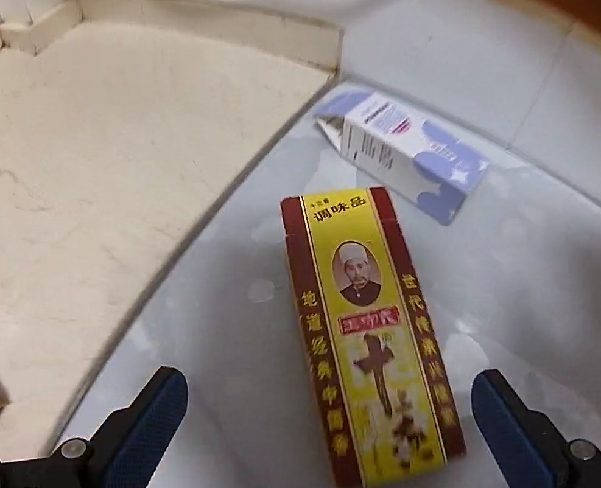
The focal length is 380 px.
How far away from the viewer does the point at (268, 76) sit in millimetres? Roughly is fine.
281 millimetres.
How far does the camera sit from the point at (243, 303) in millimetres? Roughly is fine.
193 millimetres.
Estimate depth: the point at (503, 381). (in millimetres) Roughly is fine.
90 millimetres.
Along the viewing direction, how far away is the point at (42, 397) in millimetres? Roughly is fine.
166 millimetres.
